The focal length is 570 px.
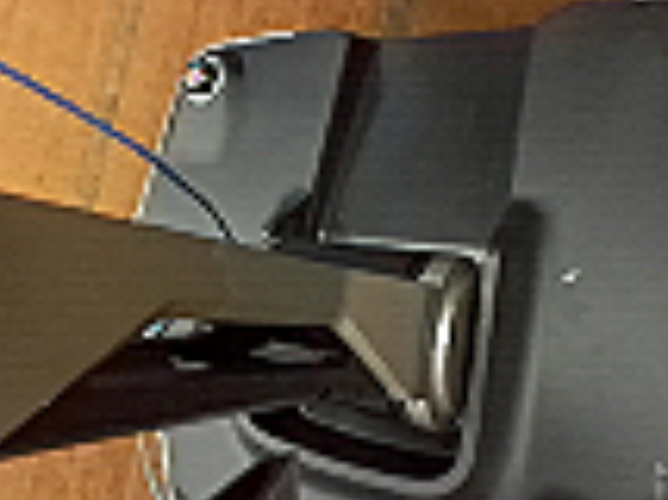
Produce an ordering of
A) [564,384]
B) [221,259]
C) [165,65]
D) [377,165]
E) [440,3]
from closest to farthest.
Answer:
[221,259] → [564,384] → [377,165] → [440,3] → [165,65]

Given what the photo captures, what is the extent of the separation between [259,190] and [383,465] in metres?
0.288

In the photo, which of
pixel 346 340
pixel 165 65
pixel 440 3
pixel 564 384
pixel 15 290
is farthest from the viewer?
pixel 165 65

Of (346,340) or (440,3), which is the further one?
(440,3)

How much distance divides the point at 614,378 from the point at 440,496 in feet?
0.477

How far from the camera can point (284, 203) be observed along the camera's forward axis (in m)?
0.546

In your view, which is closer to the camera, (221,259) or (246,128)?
(221,259)

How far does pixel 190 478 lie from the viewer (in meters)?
0.544

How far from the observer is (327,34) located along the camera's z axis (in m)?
0.583

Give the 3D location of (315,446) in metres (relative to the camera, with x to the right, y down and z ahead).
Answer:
(-0.014, 0.155, 0.450)

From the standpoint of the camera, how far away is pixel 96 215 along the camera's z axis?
19.6 cm

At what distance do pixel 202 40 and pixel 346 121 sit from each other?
62.8cm

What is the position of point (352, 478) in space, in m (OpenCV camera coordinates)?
(0.015, 0.167, 0.418)

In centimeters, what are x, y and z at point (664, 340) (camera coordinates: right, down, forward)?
(22.1, 6.1, 35.9)

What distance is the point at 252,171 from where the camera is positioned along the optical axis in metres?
0.582

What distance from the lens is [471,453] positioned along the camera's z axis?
15.09 inches

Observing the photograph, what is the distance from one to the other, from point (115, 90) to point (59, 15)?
0.320 metres

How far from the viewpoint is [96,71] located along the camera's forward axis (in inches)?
48.65

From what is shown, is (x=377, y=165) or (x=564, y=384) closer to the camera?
(x=564, y=384)

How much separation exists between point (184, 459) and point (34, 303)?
43.1 centimetres

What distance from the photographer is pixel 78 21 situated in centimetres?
130.1

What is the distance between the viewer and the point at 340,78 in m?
0.562

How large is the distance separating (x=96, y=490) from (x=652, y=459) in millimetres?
935
